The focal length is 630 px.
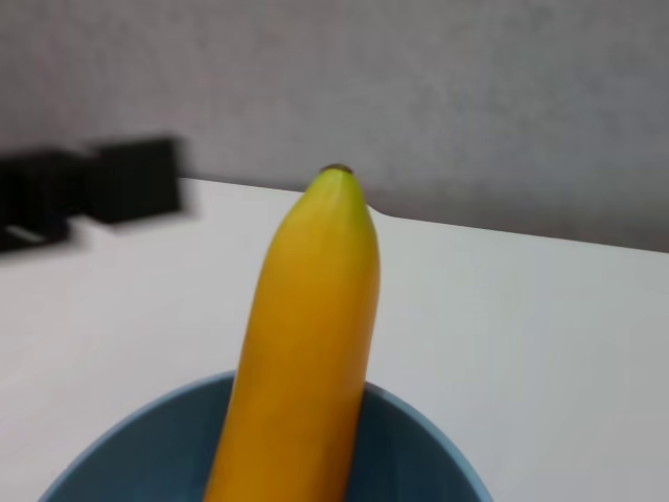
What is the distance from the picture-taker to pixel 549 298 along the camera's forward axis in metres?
0.441

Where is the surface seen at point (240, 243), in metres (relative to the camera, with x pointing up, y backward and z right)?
(0.008, -0.568, -0.090)

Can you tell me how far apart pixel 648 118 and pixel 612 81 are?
38 millimetres

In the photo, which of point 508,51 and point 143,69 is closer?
point 508,51

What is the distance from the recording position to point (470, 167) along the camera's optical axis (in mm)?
548

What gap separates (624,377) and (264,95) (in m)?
0.416

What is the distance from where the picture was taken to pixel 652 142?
465 mm

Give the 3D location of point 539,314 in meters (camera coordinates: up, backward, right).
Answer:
(-0.042, -0.429, 0.134)

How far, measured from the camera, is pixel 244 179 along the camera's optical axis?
698 mm

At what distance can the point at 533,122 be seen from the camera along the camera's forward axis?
0.502m

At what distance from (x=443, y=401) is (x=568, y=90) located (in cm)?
25.6

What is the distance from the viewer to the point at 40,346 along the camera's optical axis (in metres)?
0.478

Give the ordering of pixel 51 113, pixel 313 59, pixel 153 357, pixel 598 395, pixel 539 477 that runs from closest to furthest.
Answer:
pixel 539 477 < pixel 598 395 < pixel 153 357 < pixel 313 59 < pixel 51 113

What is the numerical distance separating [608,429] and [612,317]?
3.79 inches

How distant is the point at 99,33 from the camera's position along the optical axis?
2.245 feet

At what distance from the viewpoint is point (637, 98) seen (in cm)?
45.6

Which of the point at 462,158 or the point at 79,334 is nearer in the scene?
the point at 79,334

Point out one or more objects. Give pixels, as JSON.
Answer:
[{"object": "banana", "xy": [303, 345]}, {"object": "bowl", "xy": [156, 450]}]
